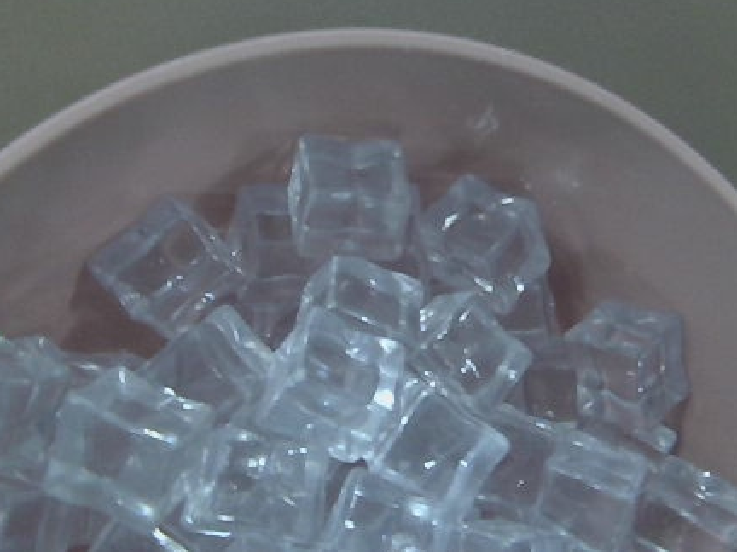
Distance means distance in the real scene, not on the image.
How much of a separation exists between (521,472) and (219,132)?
0.101m

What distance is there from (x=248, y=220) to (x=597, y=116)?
83 mm

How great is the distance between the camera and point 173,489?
0.157m

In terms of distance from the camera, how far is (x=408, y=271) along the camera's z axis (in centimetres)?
18.6

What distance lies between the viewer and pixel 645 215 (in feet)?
0.576

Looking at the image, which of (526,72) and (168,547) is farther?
(168,547)

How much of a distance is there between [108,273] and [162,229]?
15mm

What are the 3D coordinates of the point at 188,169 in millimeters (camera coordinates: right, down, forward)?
(-39, -23, 173)

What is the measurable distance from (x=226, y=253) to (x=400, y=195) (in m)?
0.043

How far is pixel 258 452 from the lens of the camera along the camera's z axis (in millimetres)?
165

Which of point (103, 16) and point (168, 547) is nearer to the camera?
point (168, 547)

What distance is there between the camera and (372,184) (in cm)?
17.9

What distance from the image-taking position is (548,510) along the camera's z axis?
18.1 centimetres

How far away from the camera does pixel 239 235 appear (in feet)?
0.619

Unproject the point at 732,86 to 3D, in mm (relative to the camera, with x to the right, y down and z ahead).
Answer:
(130, -68, 278)

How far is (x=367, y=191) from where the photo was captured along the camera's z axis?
0.179 metres

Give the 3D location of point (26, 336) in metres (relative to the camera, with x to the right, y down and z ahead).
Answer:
(-0.072, 0.013, 0.171)

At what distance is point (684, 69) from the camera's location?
10.77 inches

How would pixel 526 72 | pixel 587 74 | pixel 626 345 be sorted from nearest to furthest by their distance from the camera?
1. pixel 526 72
2. pixel 626 345
3. pixel 587 74

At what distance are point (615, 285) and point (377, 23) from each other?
0.372 feet

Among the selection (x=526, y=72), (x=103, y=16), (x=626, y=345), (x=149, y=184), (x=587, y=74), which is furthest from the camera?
(x=587, y=74)

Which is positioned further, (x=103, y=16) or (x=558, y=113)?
(x=103, y=16)

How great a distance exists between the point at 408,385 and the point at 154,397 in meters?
0.053
